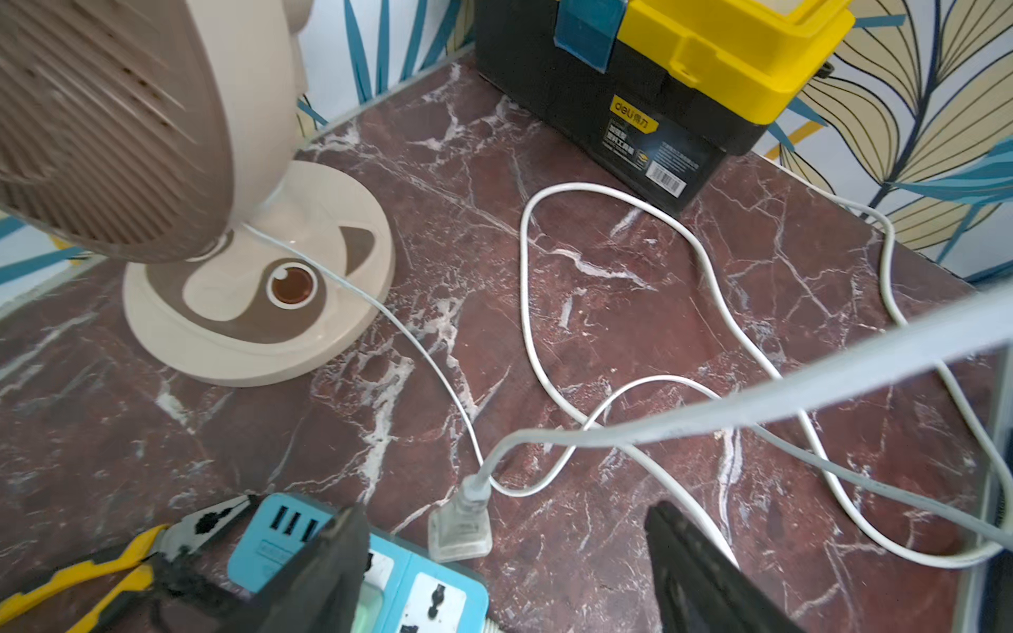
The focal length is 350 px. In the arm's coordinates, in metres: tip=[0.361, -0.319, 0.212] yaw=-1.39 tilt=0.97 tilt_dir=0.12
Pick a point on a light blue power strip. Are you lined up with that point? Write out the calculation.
Light blue power strip: pixel (404, 589)
Going straight down, the gripper lands at: (480, 519)
Gap right in the image: about -0.046 m
Gap up in the image: about -0.035 m
Image right, in the arm's axes = (cos(yaw), sin(yaw)) = (cos(-1.39), sin(-1.39)) = (0.180, -0.984)
Image up, in the arm's axes = (-sin(yaw), cos(yaw)) = (0.984, 0.180)
Move = gap right * image right + gap up * image up = -0.046 * (0.180, -0.984) + (-0.035) * (0.984, 0.180) = (-0.043, 0.039) m
Goal = tip + move = (0.361, -0.319) + (-0.043, 0.039) = (0.318, -0.280) m
Length of the move = sqrt((-0.043)^2 + 0.039^2) = 0.058 m
Lined up (within 0.02 m)? 0.058 >= 0.02, so no
